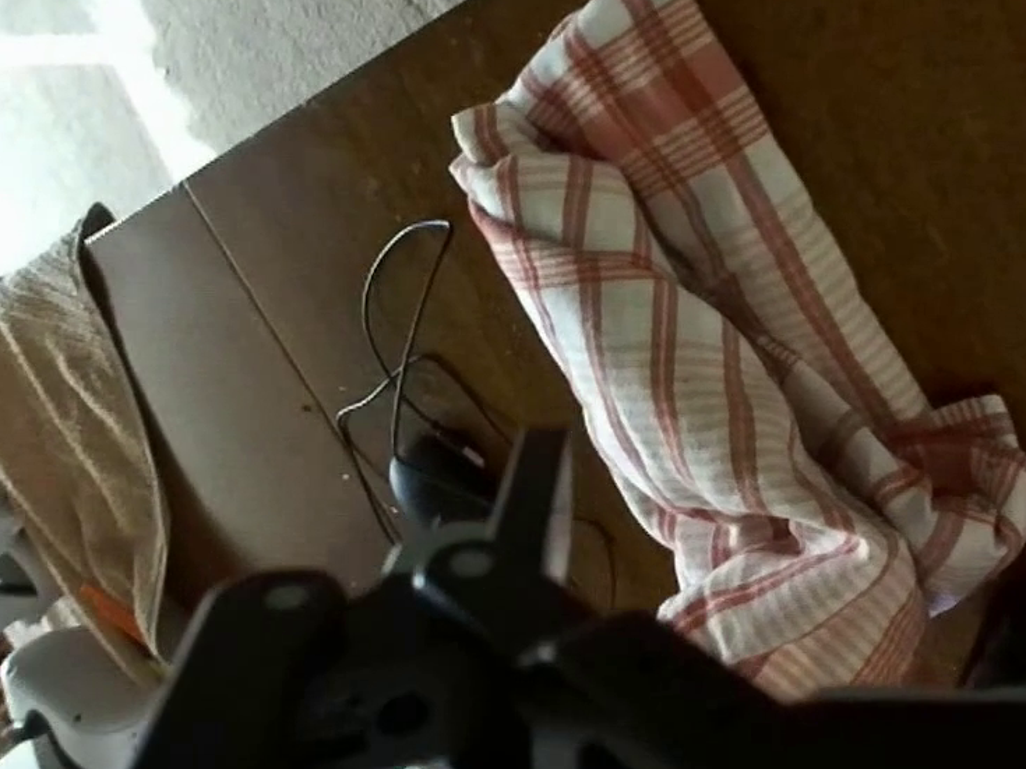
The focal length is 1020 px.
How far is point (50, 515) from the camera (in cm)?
87.0
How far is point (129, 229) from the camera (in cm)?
65.0
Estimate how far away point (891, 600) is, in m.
0.38
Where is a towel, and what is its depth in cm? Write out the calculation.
Location: (841, 501)
Opposite edges: (512, 88), (920, 628)
Span in pixels = √((920 - 512)² + (628 - 88)²) = 677 px
Actual span ≈ 26.4 cm
Depth = focal length × actual span / span in pixels = 1020 × 26.4 / 677 = 39.8 cm
